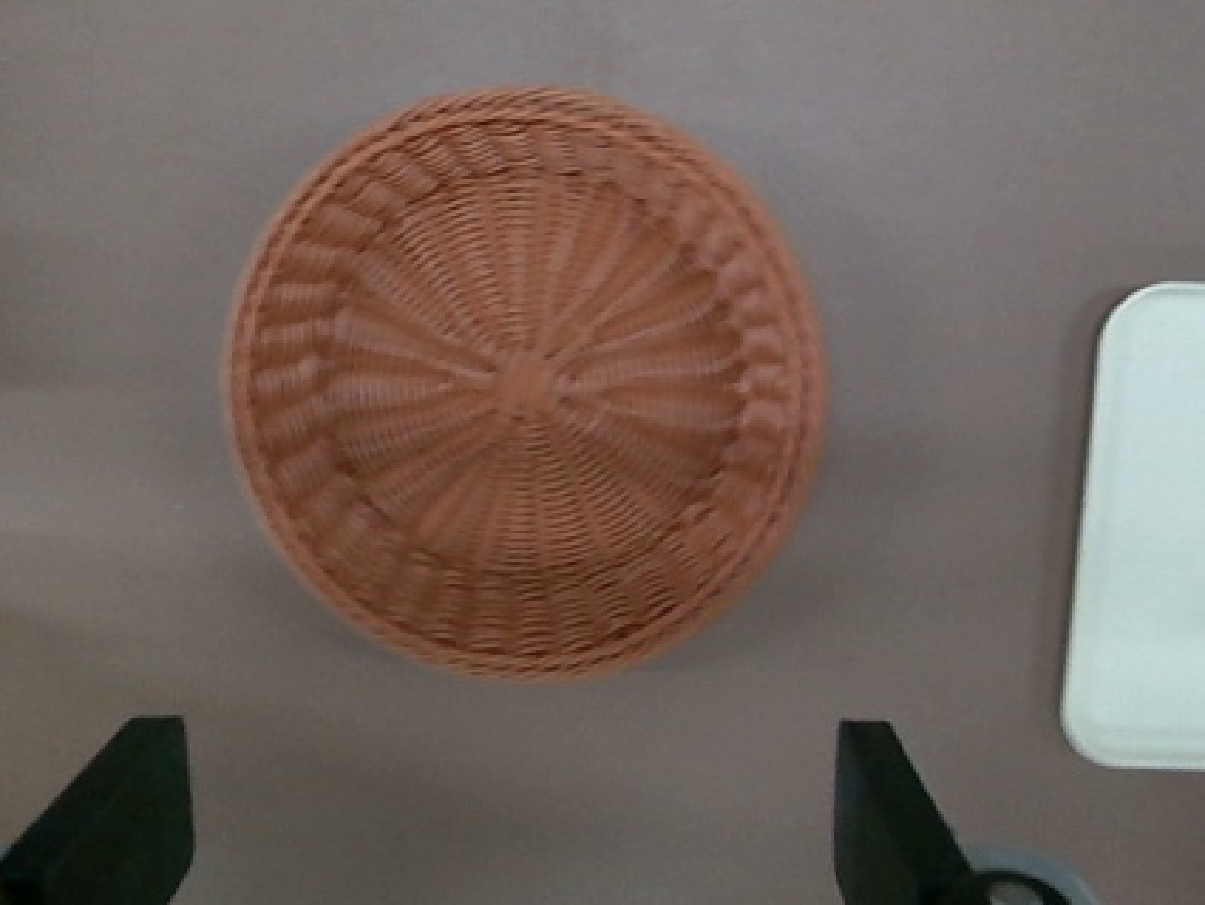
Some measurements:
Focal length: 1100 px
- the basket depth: 57.5cm
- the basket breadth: 28.9cm
